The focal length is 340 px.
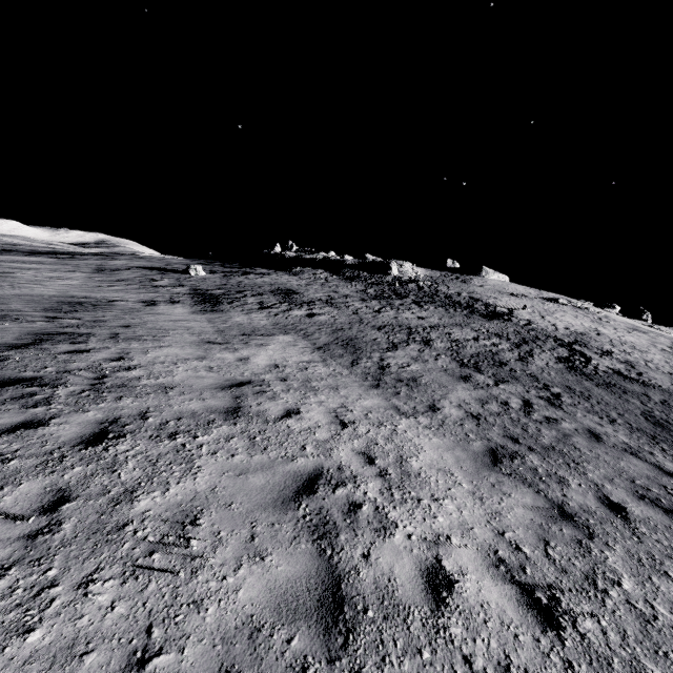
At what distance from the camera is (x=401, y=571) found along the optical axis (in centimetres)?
350

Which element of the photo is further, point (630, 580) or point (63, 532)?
point (630, 580)

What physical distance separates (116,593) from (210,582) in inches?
29.2

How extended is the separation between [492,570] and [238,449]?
145 inches

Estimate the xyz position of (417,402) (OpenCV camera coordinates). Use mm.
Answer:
(2284, 1842, 9430)

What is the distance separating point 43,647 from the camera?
2.36 metres

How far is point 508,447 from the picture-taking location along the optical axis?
7320 millimetres

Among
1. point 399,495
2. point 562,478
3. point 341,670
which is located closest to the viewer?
point 341,670

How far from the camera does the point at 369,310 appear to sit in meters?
23.8

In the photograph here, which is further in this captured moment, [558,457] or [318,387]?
[318,387]

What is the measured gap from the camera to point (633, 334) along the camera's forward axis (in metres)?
28.7

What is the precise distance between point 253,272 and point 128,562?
134 ft

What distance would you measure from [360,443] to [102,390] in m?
5.05

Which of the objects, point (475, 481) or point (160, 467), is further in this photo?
point (475, 481)

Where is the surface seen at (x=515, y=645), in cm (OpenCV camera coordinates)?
(158, 272, 297)

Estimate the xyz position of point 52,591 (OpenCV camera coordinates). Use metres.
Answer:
(-2.30, 2.06, 2.72)

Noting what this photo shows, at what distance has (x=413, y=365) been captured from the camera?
13.3 m

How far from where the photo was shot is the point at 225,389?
765 cm

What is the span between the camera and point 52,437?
467 cm

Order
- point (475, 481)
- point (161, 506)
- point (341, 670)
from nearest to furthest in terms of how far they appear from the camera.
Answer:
point (341, 670)
point (161, 506)
point (475, 481)

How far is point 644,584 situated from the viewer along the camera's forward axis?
3.98 meters

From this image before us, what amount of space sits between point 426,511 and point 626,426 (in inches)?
368

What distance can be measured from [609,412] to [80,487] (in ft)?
45.8
